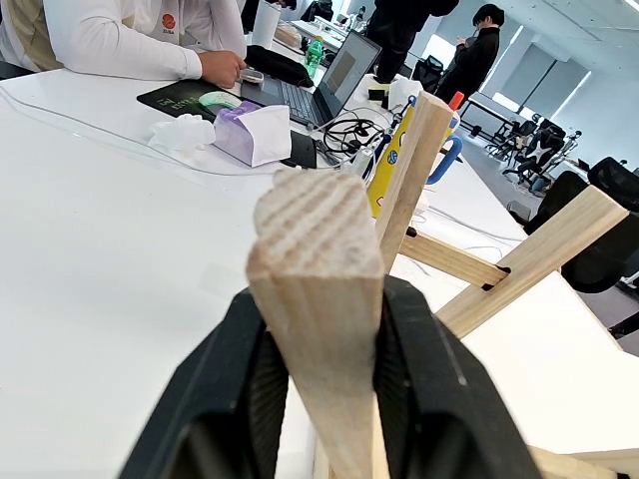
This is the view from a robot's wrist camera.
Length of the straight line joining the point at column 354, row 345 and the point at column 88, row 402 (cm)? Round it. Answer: 23 centimeters.
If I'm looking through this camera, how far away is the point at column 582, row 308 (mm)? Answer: 667 millimeters.
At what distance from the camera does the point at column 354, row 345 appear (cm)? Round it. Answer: 7 centimeters.
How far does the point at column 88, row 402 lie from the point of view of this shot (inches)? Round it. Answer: 8 inches.
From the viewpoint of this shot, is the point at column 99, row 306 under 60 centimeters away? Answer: Yes.
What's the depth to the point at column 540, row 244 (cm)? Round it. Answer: 24 centimeters.
